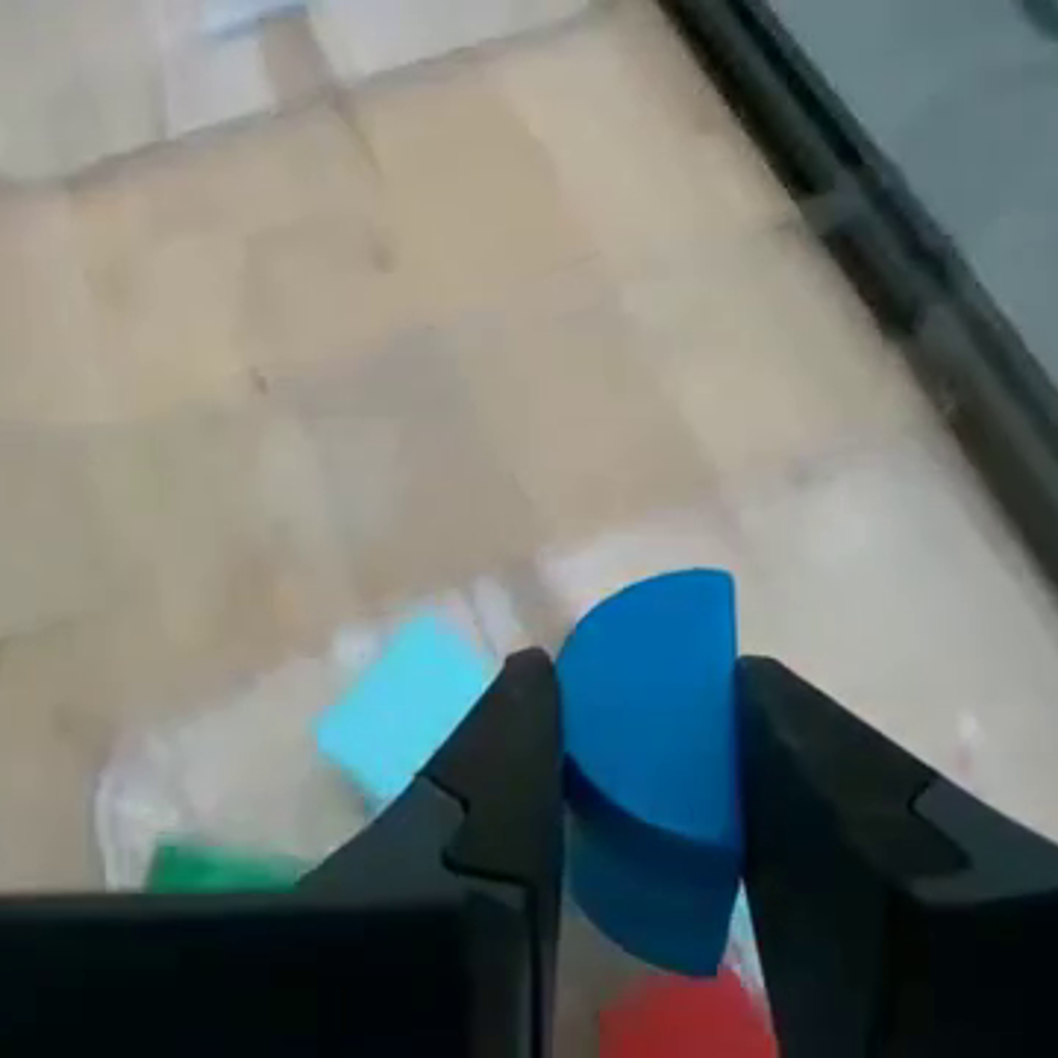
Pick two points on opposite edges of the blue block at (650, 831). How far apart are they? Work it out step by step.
True size ≈ 4.3 cm
Edge pixels: (645, 581), (654, 966)
Apparent size = sqrt((654 - 645)^2 + (966 - 581)^2) = 385 px
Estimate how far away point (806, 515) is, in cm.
24.2
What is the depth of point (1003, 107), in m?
0.29
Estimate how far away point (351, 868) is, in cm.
6.2
